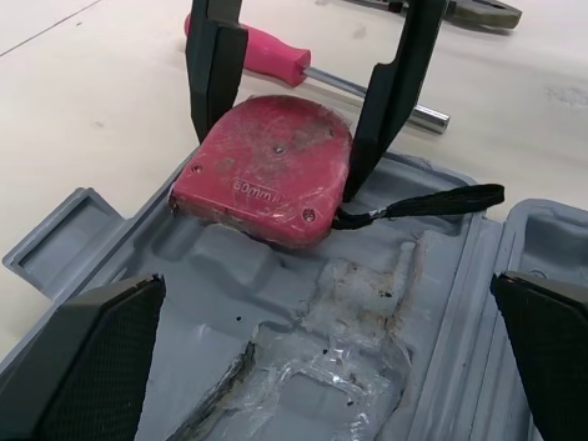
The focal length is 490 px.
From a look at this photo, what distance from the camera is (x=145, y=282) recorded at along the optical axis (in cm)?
9.3

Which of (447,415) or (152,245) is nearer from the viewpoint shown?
(447,415)

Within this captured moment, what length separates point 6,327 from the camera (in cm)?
17.4

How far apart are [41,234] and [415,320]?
128 millimetres

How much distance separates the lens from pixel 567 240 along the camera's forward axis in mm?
182

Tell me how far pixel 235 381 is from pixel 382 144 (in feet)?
0.33

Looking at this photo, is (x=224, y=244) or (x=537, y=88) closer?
(x=224, y=244)

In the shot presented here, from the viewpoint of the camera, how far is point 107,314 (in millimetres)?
73

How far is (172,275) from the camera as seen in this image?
0.579 ft

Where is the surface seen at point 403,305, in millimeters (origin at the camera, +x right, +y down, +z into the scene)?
(37, 29, 166)

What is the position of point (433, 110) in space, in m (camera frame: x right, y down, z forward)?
(0.076, -0.059, 0.269)

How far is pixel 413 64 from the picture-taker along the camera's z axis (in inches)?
6.74

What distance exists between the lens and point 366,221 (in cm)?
19.1

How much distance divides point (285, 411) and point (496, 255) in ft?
0.31

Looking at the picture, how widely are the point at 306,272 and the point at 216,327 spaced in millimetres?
39

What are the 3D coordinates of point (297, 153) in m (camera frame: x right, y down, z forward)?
(0.001, -0.025, 0.187)

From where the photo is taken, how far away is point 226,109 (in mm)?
218

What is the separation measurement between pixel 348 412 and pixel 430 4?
0.439ft

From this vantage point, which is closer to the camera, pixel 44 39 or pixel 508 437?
pixel 508 437

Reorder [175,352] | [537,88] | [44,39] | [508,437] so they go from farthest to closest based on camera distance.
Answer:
[44,39], [537,88], [175,352], [508,437]

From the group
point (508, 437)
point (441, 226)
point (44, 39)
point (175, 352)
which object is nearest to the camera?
point (508, 437)

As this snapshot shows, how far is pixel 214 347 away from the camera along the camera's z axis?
6.09 inches

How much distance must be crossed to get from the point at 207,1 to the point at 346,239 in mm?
105
